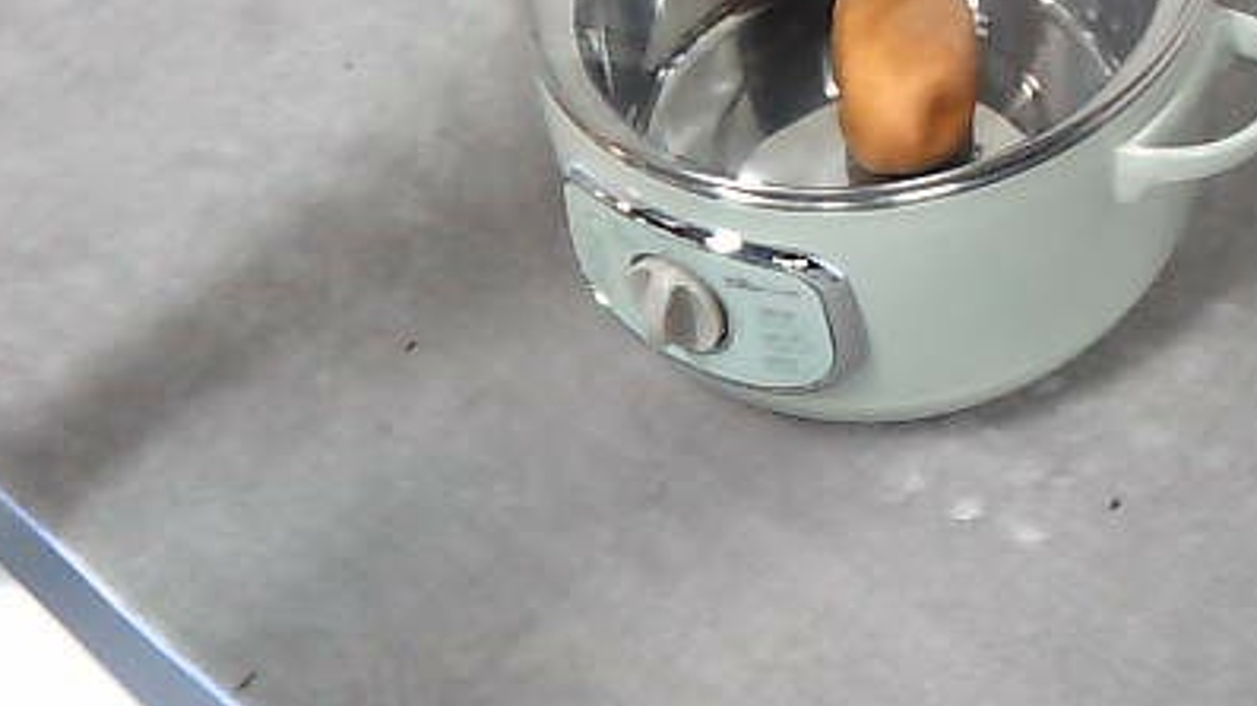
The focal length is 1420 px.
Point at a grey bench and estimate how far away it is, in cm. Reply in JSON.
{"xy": [1030, 625], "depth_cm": 50.5}
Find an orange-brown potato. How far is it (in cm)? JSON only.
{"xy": [907, 64], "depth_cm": 50.4}
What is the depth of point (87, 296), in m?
0.636
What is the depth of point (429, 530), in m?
0.554
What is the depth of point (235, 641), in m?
0.539
